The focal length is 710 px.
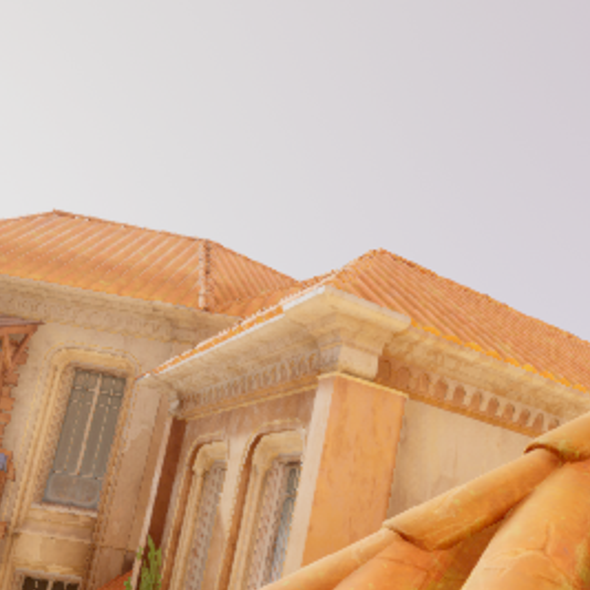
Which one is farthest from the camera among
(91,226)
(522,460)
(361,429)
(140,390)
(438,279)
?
(91,226)

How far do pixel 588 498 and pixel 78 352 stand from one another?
1367 centimetres

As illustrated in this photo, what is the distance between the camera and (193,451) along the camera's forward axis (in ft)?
34.5

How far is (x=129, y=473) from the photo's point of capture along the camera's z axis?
43.4 ft

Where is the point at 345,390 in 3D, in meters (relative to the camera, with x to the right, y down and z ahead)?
(0.48, 0.92, 6.69)

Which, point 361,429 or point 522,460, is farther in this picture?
point 361,429

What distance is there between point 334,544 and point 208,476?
4.43 m

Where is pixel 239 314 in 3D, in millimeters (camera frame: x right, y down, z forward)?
(-944, 469, 13736)

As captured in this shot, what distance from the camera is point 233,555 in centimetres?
820

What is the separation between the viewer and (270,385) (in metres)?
8.21

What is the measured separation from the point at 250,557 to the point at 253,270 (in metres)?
9.73

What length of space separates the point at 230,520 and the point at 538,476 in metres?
7.44

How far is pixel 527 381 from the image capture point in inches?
288

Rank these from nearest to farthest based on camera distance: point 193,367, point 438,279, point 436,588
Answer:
point 436,588
point 193,367
point 438,279

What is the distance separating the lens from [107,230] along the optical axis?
17.1 meters

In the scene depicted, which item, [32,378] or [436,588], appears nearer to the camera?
[436,588]

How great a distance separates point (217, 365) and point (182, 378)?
148 cm

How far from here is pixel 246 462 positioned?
337 inches

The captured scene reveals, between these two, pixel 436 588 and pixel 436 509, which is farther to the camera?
pixel 436 509

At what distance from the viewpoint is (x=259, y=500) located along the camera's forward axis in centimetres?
835

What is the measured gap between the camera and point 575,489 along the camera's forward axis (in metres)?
1.35

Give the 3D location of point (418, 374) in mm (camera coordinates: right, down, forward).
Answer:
(1267, 824, 7164)

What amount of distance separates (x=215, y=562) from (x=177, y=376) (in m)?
3.08
